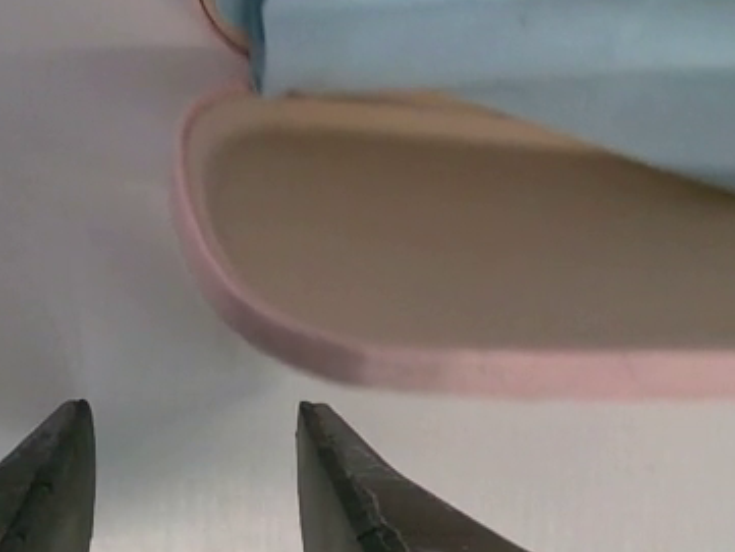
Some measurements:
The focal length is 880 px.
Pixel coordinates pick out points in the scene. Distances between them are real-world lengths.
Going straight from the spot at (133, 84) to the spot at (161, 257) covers 30 mm.
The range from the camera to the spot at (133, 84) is 145 mm.
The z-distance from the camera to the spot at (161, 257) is 150 mm.
